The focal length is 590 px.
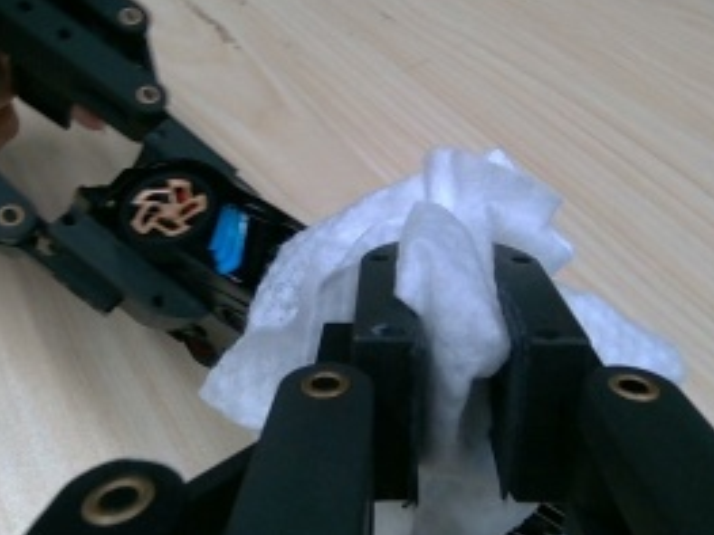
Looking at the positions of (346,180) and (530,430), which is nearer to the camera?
(530,430)

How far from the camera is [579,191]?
0.768 feet

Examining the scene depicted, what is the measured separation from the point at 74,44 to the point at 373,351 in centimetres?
12.0

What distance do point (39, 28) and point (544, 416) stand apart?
142 mm

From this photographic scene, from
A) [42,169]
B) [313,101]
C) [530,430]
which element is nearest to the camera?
[530,430]

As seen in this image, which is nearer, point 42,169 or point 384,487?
point 384,487

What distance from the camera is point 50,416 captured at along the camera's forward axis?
0.569ft

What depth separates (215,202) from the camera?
0.454 ft

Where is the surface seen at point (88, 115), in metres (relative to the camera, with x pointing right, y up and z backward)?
(-0.076, 0.043, -0.170)

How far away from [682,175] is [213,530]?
0.801 ft

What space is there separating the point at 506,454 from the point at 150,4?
1.043ft

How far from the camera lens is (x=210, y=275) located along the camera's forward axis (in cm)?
13.2

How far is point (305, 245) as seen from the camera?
103mm

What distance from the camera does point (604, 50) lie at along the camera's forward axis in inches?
11.82

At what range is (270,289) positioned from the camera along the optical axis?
0.329 ft

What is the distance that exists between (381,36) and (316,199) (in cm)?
12.2

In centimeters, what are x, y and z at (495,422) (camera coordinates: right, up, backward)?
(1.9, -2.1, -8.2)

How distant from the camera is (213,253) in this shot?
0.131 metres

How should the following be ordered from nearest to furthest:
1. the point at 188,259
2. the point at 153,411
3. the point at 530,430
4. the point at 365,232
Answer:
1. the point at 530,430
2. the point at 365,232
3. the point at 188,259
4. the point at 153,411

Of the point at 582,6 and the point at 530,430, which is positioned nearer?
the point at 530,430

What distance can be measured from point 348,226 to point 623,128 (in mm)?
209

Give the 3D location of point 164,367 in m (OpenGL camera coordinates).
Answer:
(-0.058, -0.030, -0.183)

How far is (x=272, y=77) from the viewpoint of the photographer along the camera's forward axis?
0.277m
